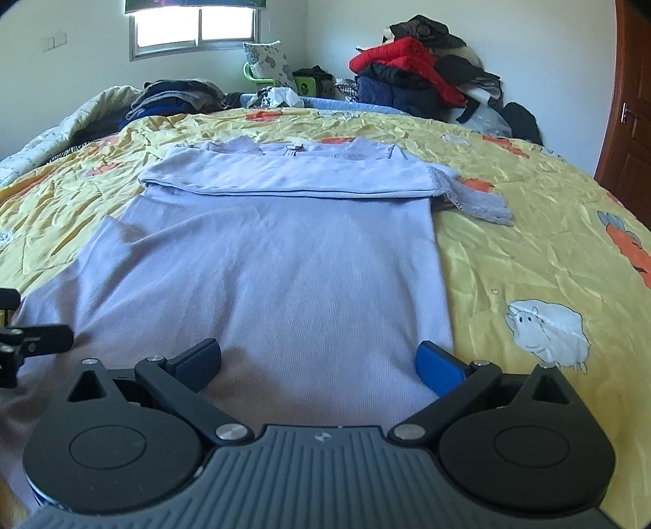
Depth comparison between the spot at (288, 348) and the spot at (180, 220): which is farther?
spot at (180, 220)
At what distance from the camera does the spot at (503, 236) appear? Report lengths in mm. Leave out the unit.
244
What depth does the camera see the spot at (317, 334) at? Report lengths in mm. Leave out the unit.
155
In terms of distance from the camera, by what margin does the spot at (314, 140) exceed the spot at (503, 331)? Report lengths in mm. Leave out the unit.
302
Depth estimate for the spot at (232, 75), please. Report lengths in mm. Leave out the unit.
2050
Kindly provide the distance between the spot at (232, 75) and the spot at (503, 331). Report lengths in mm. Leave out the unit.
2649
Say how far the spot at (503, 236) is from the spot at (288, 348). Report lengths in mm. Leave out the unit.
221
What's the spatial distance between the spot at (317, 334) and the spot at (180, 220)? Report lengths in mm. Leave out the unit.
171
